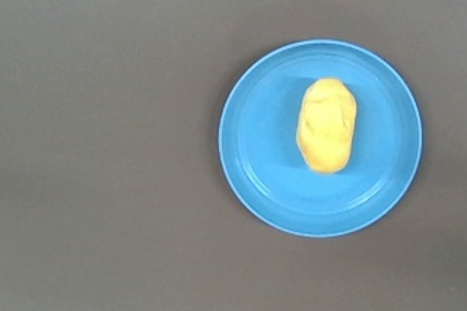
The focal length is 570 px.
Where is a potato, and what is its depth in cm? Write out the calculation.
Pixel: (327, 107)
Edge pixels: (320, 173), (332, 78)
Apparent size = √((332 - 320)² + (173 - 78)²) = 96 px
Actual size ≈ 8.7 cm
Distance from the camera = focal length · actual size / apparent size = 570 · 8.7 / 96 = 51.7 cm
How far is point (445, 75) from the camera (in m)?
0.556
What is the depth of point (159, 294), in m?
0.621
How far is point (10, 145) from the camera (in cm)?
57.9
